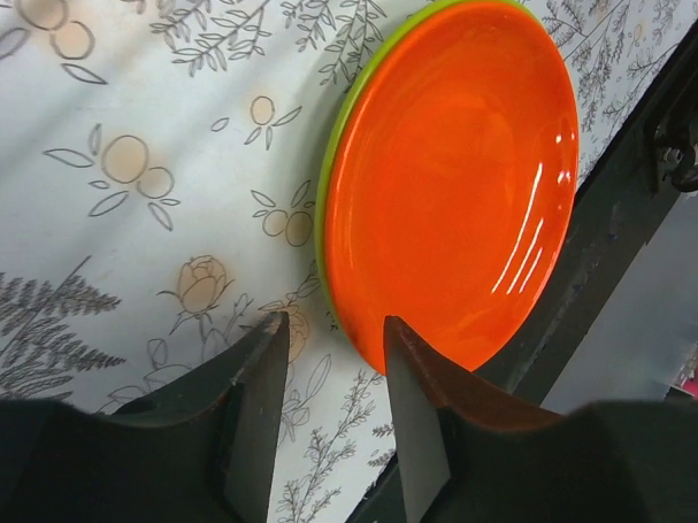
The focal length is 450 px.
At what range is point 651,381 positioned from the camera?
0.551 m

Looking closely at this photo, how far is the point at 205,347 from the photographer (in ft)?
0.494

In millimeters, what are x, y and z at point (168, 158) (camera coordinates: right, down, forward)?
(-51, -29, 126)

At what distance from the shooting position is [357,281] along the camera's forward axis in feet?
0.534

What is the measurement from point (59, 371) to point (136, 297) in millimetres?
29

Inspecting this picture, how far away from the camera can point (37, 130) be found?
10.5 cm

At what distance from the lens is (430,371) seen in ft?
0.310

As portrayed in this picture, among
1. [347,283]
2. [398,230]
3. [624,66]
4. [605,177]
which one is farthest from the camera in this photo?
[605,177]

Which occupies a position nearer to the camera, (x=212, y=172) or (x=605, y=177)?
(x=212, y=172)

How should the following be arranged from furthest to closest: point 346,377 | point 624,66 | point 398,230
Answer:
point 624,66, point 346,377, point 398,230

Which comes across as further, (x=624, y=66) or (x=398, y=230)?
(x=624, y=66)

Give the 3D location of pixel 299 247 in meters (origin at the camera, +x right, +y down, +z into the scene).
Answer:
(-0.018, -0.005, 0.163)

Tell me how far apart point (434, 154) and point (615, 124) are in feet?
0.589

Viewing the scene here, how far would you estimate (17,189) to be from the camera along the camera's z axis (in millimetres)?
106

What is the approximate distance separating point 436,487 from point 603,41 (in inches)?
10.60

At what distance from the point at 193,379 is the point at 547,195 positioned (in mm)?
199

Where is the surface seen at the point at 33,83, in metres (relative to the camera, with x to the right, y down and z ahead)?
(-0.073, -0.041, 0.102)

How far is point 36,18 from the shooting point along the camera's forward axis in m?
0.099

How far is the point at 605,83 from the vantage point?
26.4 cm

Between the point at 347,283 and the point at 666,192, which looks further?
the point at 666,192

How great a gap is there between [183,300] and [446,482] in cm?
10.4

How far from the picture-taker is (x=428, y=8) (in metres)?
0.145

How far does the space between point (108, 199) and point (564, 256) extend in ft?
0.905
